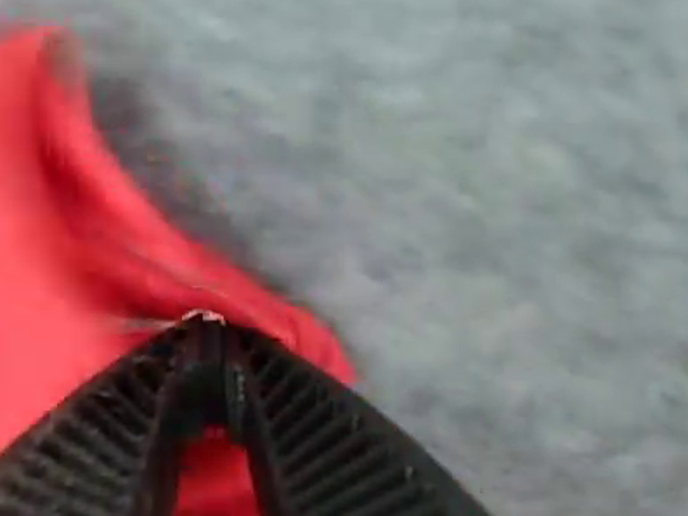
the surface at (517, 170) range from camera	5.0 inches
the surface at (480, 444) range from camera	5.6 inches
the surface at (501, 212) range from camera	5.1 inches
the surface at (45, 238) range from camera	4.7 inches
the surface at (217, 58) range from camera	4.6 inches
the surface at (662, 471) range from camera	5.8 inches
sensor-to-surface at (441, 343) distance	5.3 inches
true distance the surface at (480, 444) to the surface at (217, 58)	3.2 inches
